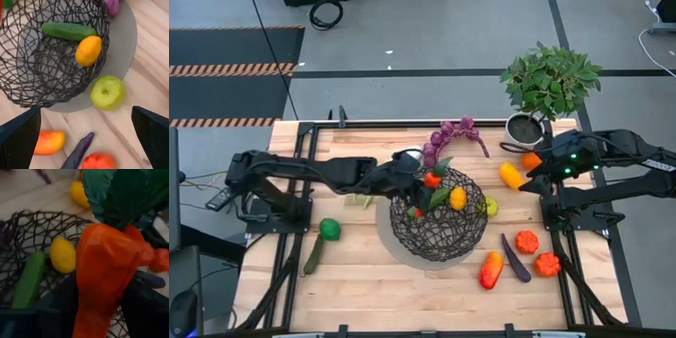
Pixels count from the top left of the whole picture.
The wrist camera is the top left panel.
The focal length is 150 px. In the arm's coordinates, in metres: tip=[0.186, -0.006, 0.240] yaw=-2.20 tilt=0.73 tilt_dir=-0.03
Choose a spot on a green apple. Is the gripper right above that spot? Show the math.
Green apple: pixel (106, 92)
Going straight down, the gripper lands at: (132, 118)
Offset right in the image ≈ -0.038 m
Offset up in the image ≈ 0.050 m
Image right, in the arm's axes = (cos(yaw), sin(yaw)) = (cos(-2.20), sin(-2.20)) = (-0.589, -0.808)
Image up, in the arm's axes = (-sin(yaw), cos(yaw)) = (0.808, -0.589)
Move = offset right × image right + offset up × image up = -0.038 × (-0.589, -0.808) + 0.050 × (0.808, -0.589) = (0.063, 0.001) m
New position = tip + move = (0.186, -0.006) + (0.063, 0.001) = (0.249, -0.005) m
Distance to move = √(0.063² + 0.001²) = 0.063 m
Lined up (within 0.02 m)? 0.063 ≥ 0.02, so no
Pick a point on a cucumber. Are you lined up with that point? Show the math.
Cucumber: pixel (68, 31)
Going straight down, the gripper lands at: (132, 118)
Offset right in the image ≈ -0.135 m
Offset up in the image ≈ 0.222 m
Image right, in the arm's axes = (cos(yaw), sin(yaw)) = (cos(-2.20), sin(-2.20)) = (-0.589, -0.808)
Image up, in the arm's axes = (-sin(yaw), cos(yaw)) = (0.808, -0.589)
Move = offset right × image right + offset up × image up = -0.135 × (-0.589, -0.808) + 0.222 × (0.808, -0.589) = (0.259, -0.022) m
New position = tip + move = (0.186, -0.006) + (0.259, -0.022) = (0.445, -0.028) m
Distance to move = √(0.259² + (-0.022)²) = 0.260 m
Lined up (within 0.02 m)? 0.260 ≥ 0.02, so no
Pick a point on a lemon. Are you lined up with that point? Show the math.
Lemon: pixel (88, 50)
Going straight down, the gripper lands at: (132, 118)
Offset right in the image ≈ -0.070 m
Offset up in the image ≈ 0.144 m
Image right, in the arm's axes = (cos(yaw), sin(yaw)) = (cos(-2.20), sin(-2.20)) = (-0.589, -0.808)
Image up, in the arm's axes = (-sin(yaw), cos(yaw)) = (0.808, -0.589)
Move = offset right × image right + offset up × image up = -0.070 × (-0.589, -0.808) + 0.144 × (0.808, -0.589) = (0.158, -0.028) m
New position = tip + move = (0.186, -0.006) + (0.158, -0.028) = (0.344, -0.034) m
Distance to move = √(0.158² + (-0.028)²) = 0.160 m
Lined up (within 0.02 m)? 0.160 ≥ 0.02, so no
